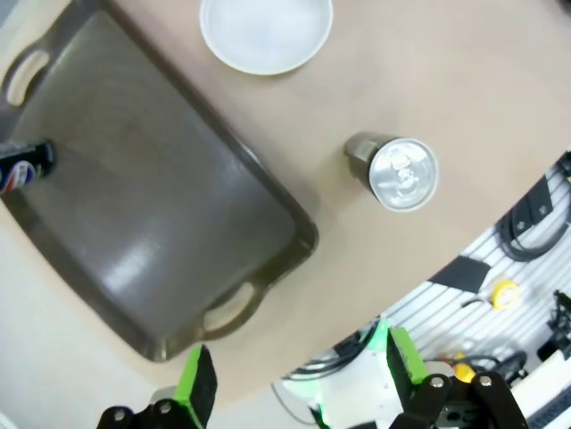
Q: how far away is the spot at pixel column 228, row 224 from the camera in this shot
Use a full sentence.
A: The camera sees the spot at pixel column 228, row 224 at a depth of 34.3 cm.
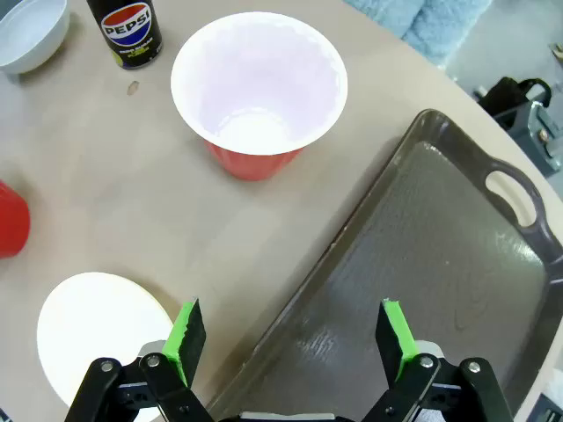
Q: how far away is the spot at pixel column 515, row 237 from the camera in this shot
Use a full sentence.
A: The camera sees the spot at pixel column 515, row 237 at a depth of 28.3 cm.
